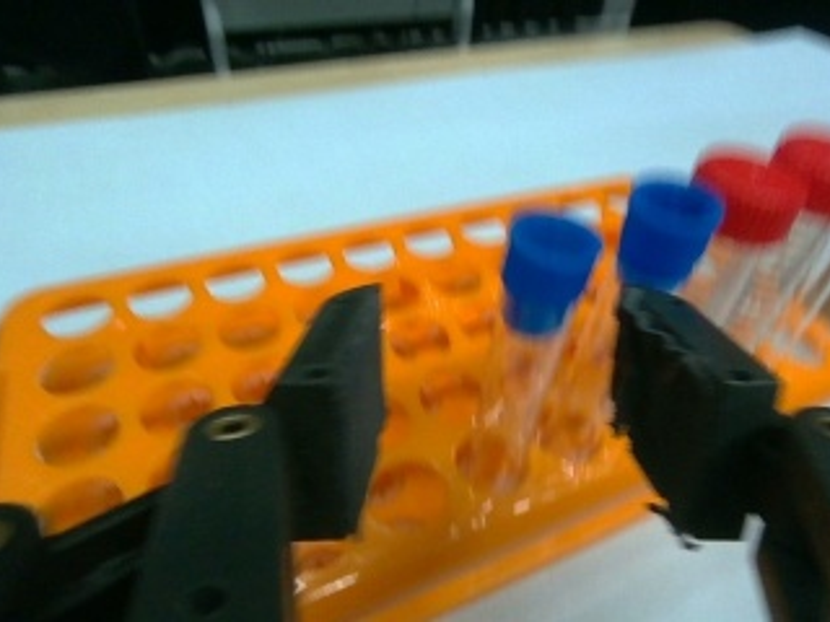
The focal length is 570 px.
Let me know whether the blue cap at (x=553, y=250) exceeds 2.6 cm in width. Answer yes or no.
No
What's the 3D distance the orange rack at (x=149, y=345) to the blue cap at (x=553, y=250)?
12.6 cm
